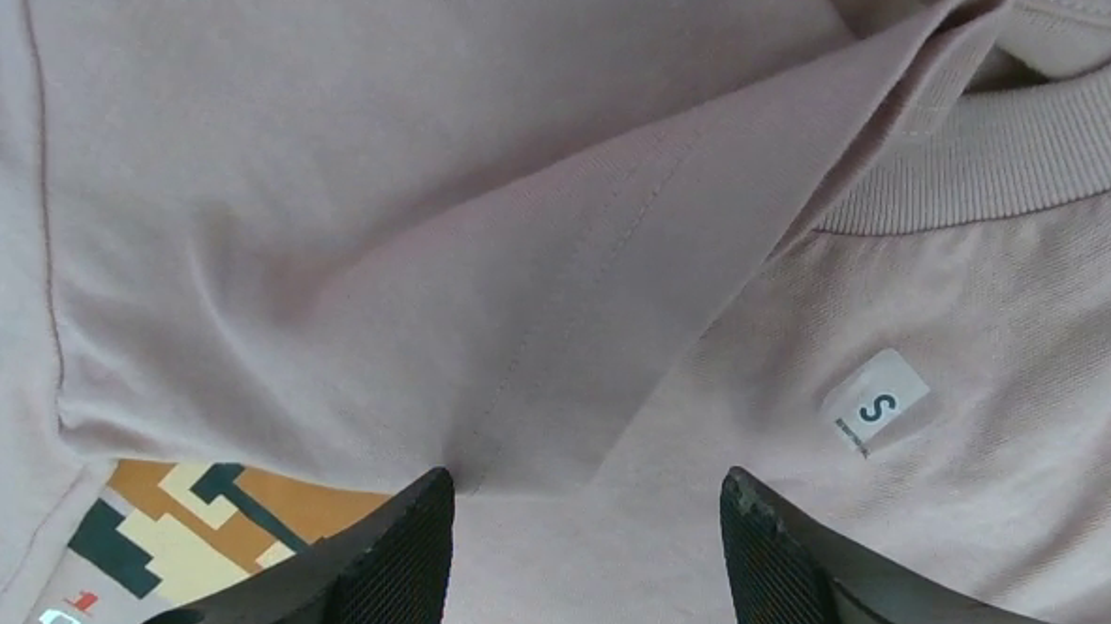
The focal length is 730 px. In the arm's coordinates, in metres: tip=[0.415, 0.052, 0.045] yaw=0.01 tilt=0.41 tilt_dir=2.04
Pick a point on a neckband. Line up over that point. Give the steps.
Neckband: at (1016, 164)
Going straight down, the gripper lands at: (594, 477)
Gap right in the image ~ 0.070 m
Gap up in the image ~ 0.065 m
Image right, in the arm's axes = (cos(yaw), sin(yaw)) = (cos(0.01), sin(0.01)) = (1.000, 0.010)
Image up, in the arm's axes = (-sin(yaw), cos(yaw)) = (-0.010, 1.000)
Move = gap right * image right + gap up * image up = 0.070 * (1.000, 0.010) + 0.065 * (-0.010, 1.000) = (0.069, 0.066) m
New position = tip + move = (0.415, 0.052) + (0.069, 0.066) = (0.484, 0.118) m
Length of the move = sqrt(0.069**2 + 0.066**2) = 0.095 m
Already lined up (within 0.02 m)? 0.095 >= 0.02, so no
